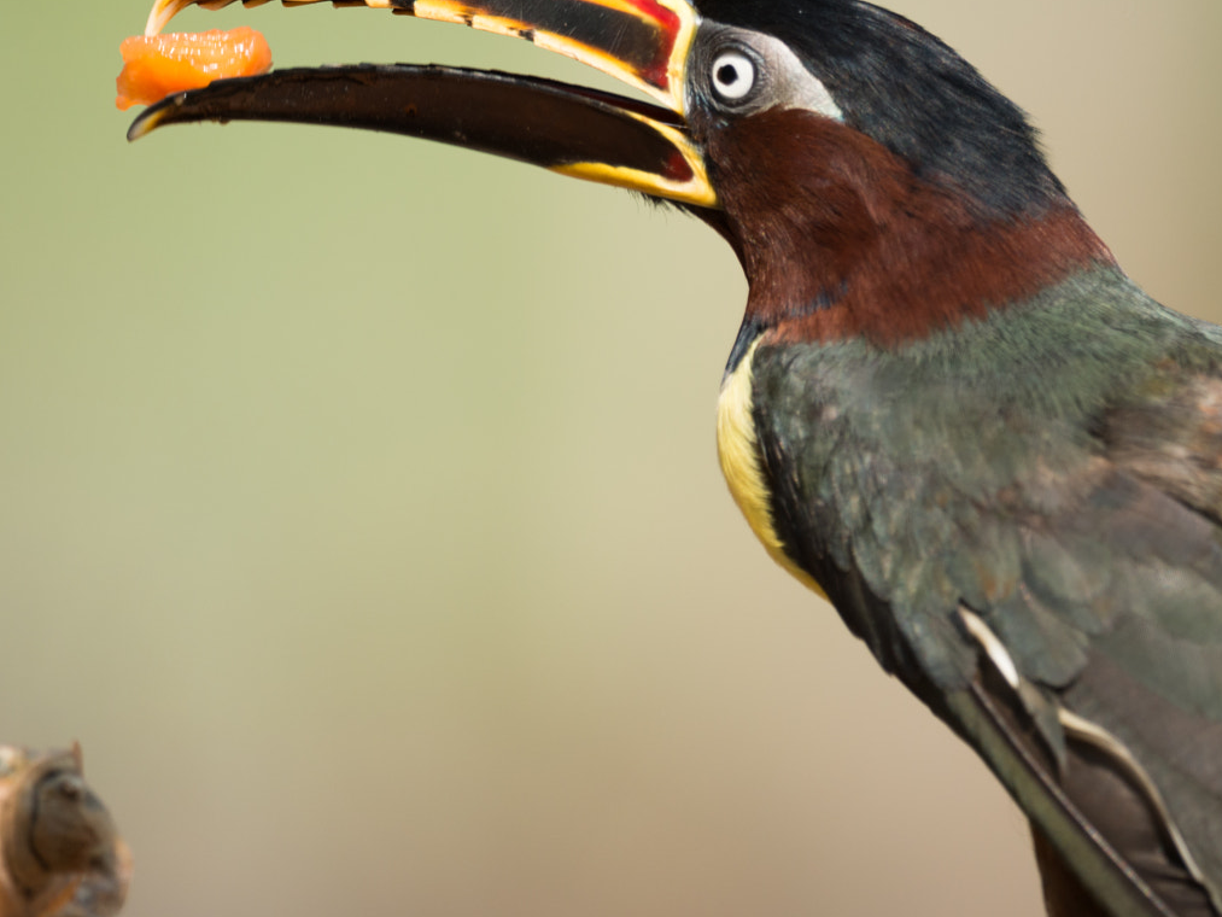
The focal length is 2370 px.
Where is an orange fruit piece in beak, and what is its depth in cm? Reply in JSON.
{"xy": [186, 62], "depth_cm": 42.1}
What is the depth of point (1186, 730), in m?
0.337
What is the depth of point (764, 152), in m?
0.405
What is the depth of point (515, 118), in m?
0.416
